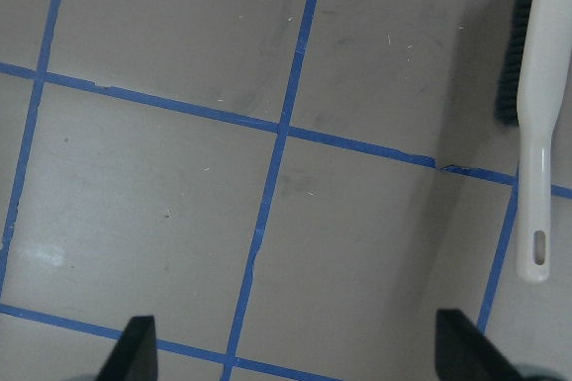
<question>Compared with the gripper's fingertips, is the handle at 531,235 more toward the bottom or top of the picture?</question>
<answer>top</answer>
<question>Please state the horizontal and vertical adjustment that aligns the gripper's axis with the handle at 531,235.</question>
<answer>right by 20.7 cm, then down by 2.6 cm</answer>
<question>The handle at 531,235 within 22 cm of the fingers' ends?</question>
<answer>no</answer>
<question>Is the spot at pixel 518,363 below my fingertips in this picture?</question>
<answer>yes</answer>
